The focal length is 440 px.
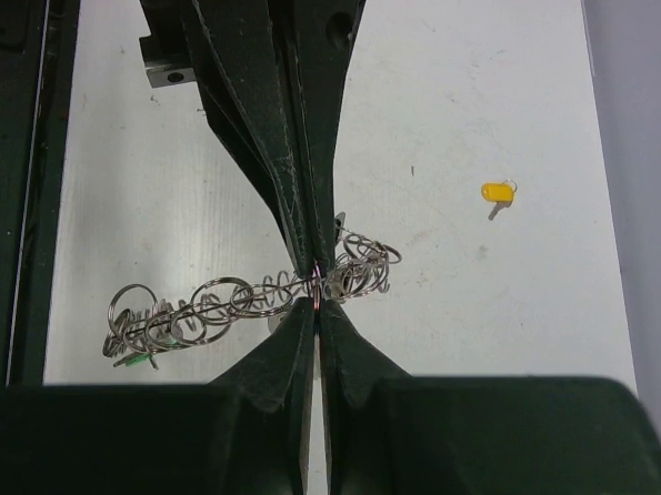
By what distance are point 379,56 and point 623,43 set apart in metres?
0.41

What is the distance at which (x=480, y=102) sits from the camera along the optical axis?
0.57m

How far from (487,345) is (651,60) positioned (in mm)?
480

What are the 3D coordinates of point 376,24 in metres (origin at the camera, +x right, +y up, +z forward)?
(0.054, 0.265, 0.522)

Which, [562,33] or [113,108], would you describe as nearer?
[113,108]

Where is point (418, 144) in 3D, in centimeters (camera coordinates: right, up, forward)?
(10.2, 12.0, 51.3)

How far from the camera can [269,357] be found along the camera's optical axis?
0.09 m

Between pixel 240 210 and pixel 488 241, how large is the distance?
30.1 cm

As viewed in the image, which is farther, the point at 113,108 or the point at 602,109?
the point at 602,109

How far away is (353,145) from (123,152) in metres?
0.23

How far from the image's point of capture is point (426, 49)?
548 mm

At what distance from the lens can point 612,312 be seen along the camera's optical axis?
1.969ft

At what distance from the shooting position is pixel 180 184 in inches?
15.34

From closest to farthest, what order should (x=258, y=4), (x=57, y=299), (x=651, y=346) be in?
(x=258, y=4) → (x=57, y=299) → (x=651, y=346)

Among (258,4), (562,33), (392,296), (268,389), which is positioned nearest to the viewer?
(268,389)

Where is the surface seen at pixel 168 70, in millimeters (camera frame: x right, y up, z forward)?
(-60, 65, 160)

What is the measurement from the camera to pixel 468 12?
594 millimetres

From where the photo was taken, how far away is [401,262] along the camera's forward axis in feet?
1.55

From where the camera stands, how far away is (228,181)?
0.41 m

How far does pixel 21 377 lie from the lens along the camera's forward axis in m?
0.32

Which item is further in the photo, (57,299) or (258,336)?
(258,336)

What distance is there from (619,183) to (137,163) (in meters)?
0.65

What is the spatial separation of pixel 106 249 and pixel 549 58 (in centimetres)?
65.1
